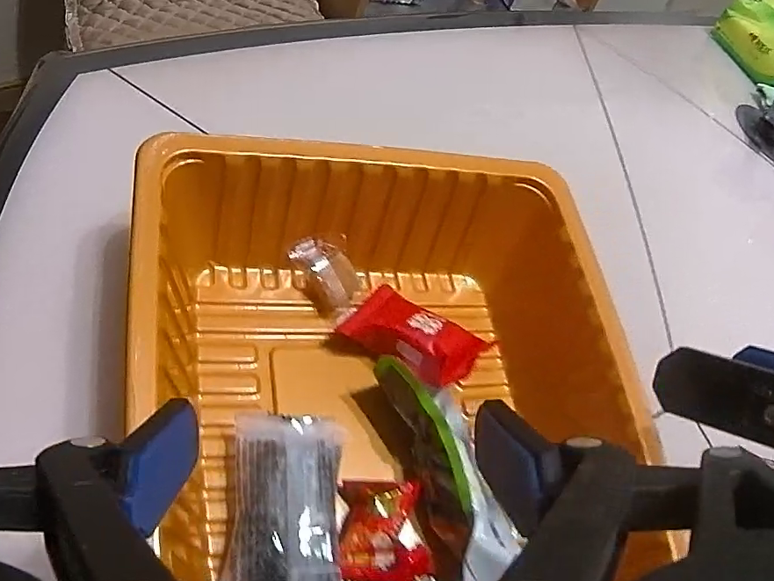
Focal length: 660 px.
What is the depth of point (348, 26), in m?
0.482
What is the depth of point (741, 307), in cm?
41.4
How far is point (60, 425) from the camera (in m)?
0.263
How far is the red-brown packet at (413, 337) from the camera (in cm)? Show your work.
Actual span ~ 6.1 cm
Opposite edges: (359, 307), (470, 370)
Span in the image = sqrt((470 - 359)**2 + (370 - 307)**2) = 128 px
Depth = focal length * actual span / span in the image = 660 * 6.1 / 128 = 31.5 cm
